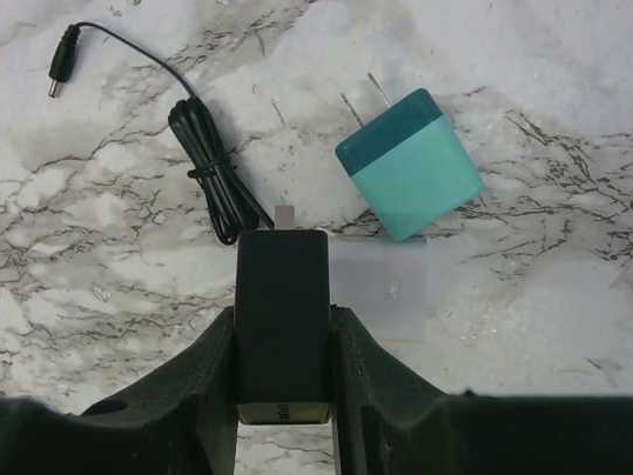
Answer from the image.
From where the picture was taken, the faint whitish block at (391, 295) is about 0.186 meters away.
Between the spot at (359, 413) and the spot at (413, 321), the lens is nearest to the spot at (359, 413).
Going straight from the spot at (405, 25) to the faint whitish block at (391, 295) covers 0.109 meters.
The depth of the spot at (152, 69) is 0.212 meters.
